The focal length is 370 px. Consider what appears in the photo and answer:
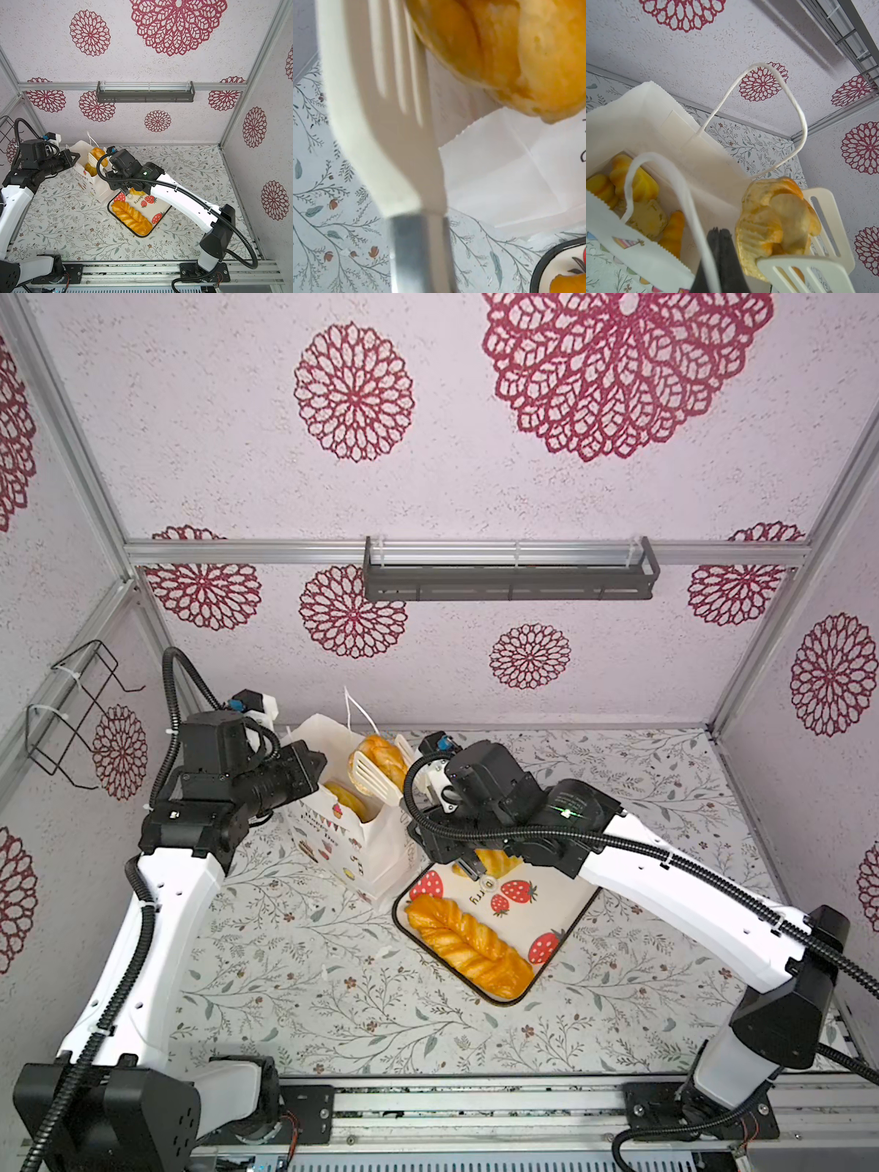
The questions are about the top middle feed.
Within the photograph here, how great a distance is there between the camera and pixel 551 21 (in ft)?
0.258

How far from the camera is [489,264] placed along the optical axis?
1.251ft

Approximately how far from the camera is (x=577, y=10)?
0.076 m

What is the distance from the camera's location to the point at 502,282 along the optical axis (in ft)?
1.213

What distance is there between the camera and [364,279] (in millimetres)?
439

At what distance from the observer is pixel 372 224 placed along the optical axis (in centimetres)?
45.7

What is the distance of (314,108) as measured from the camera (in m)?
0.551

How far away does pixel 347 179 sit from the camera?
49.2cm

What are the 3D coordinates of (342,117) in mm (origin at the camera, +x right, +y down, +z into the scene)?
(-14, -4, 65)

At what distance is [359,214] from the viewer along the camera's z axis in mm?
468
